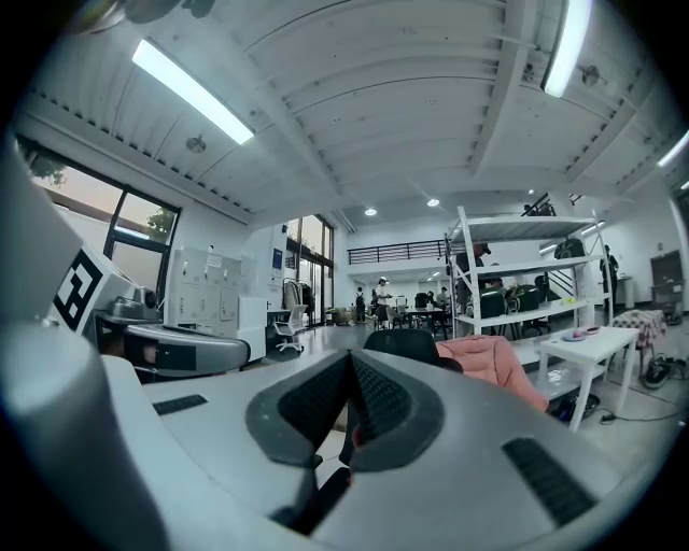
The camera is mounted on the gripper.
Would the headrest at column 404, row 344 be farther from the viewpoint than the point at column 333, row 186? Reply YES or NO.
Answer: NO.
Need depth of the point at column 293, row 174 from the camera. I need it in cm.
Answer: I'd estimate 197.2 cm.
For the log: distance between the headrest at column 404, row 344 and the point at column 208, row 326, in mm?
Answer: That's roughly 2349 mm.
